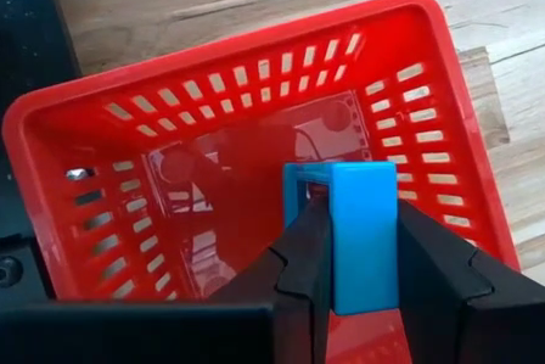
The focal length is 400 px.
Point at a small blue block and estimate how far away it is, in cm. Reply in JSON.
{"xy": [360, 183], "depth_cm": 8.8}
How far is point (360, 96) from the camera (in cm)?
15.6
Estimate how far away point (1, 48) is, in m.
0.119
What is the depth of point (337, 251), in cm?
8.5
